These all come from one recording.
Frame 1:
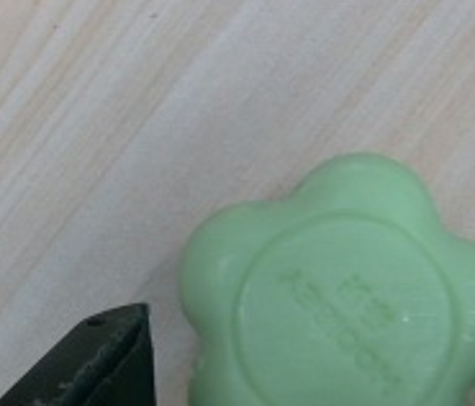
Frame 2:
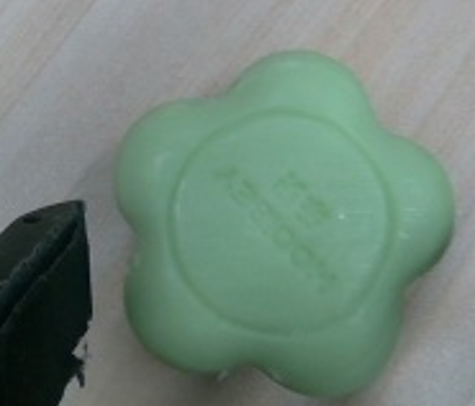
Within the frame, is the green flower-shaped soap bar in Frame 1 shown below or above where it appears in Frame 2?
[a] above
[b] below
b
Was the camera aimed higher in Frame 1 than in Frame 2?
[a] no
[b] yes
b
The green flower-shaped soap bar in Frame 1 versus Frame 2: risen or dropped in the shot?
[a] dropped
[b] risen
a
